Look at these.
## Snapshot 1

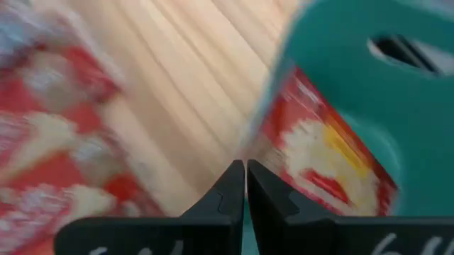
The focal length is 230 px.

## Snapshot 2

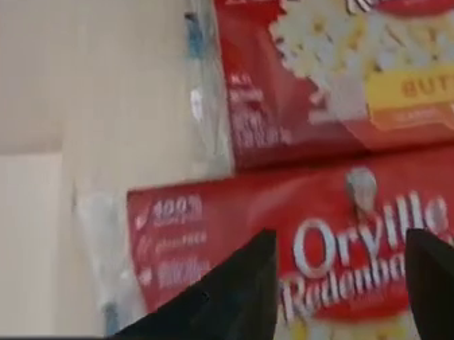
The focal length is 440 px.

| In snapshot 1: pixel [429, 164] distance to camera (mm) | 202 |
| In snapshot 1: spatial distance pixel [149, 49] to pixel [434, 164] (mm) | 294 |
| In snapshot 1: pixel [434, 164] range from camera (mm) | 198 |
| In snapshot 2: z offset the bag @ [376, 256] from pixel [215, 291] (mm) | 80 |
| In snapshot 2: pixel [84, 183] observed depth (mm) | 185 |
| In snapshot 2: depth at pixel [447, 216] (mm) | 151 |
